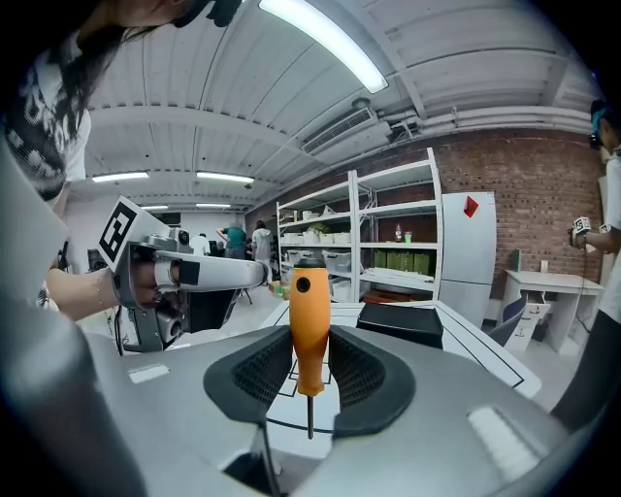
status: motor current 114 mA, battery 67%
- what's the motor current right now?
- 114 mA
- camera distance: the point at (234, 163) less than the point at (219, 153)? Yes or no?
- No.
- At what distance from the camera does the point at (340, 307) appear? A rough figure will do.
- Roughly 0.7 meters.
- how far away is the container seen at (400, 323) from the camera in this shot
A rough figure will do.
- Roughly 0.4 meters.
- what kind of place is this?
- it looks like an indoor workshop or lab with a brick wall and white shelves.
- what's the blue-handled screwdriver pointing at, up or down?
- the screwdriver's handle is actually orange, and its tip points down.
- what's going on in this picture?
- a gripper with black textured fingers is holding a screwdriver over a white table, with people, shelves and a brick wall in the background.
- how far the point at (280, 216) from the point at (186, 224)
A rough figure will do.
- Roughly 4.5 meters.
